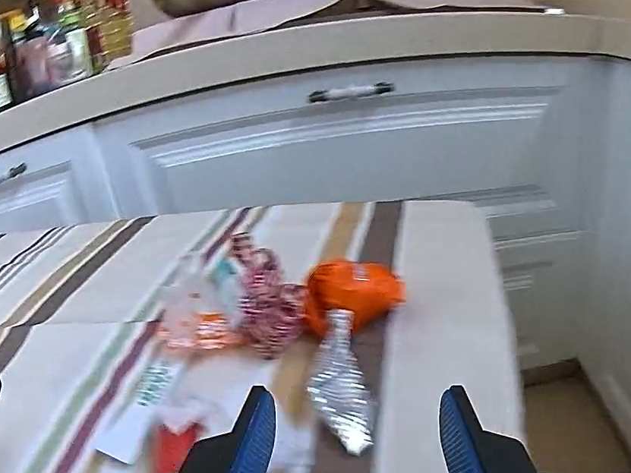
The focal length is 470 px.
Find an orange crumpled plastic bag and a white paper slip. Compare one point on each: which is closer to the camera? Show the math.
Orange crumpled plastic bag: at (354, 294), depth ≈ 26.3 cm
White paper slip: at (123, 439), depth ≈ 20.7 cm
Compare the depths: 20.7 < 26.3
Closer to the camera: white paper slip
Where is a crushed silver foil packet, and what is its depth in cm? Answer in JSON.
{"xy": [343, 393], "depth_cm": 22.0}
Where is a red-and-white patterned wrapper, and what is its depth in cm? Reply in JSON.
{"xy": [267, 310], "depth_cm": 26.6}
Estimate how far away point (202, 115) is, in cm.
62.0
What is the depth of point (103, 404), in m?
0.24
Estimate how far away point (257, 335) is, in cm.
26.1
